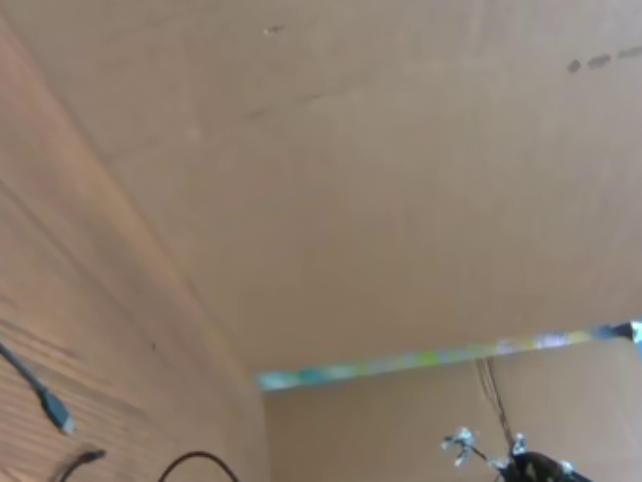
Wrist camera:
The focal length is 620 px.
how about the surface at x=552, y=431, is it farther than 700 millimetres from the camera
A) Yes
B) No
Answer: A
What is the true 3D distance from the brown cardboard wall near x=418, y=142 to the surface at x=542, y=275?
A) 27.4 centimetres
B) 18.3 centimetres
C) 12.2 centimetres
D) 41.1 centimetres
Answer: D
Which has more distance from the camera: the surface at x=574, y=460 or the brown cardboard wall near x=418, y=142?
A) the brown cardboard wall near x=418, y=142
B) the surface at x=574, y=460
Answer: B
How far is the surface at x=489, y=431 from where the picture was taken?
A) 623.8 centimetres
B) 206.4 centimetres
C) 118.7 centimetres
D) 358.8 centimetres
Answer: C
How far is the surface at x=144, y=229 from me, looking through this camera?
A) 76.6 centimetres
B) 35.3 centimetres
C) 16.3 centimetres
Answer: A
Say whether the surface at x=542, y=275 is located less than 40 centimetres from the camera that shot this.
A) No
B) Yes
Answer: A
